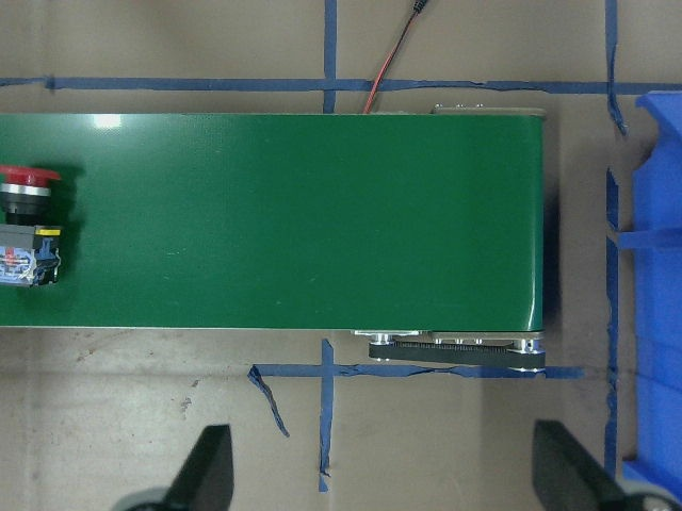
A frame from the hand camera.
Question: camera to the red button at (27,228) distance pls
(in centimeters)
Answer: 32.7

Question: Could you estimate how far the green belt at (299,213) is from the camera? (in centimeters)
Answer: 34.5

Question: Which one is deeper in the image, the spot at pixel (223,345) or the spot at pixel (80,143)?
Answer: spot at pixel (223,345)

Question: Range to the spot at pixel (505,85)? (in centimeters)
Answer: 41.5

Question: please estimate depth for the spot at pixel (351,384)
(in centimeters)
Answer: 41.5

